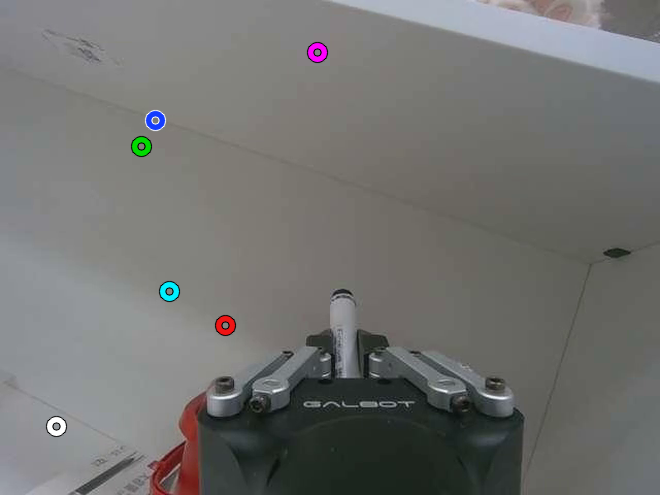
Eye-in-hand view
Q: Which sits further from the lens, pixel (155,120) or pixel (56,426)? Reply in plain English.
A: Pixel (155,120) is farther.
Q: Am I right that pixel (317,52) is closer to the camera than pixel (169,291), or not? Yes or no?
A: Yes.
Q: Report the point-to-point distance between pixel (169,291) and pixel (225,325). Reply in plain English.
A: 0.072 m or so.
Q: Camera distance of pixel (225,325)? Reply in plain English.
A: About 0.408 m from the camera.
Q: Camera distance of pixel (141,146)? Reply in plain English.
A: 0.461 m.
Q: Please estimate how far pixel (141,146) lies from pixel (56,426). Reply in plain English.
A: Straight line: 0.300 m.
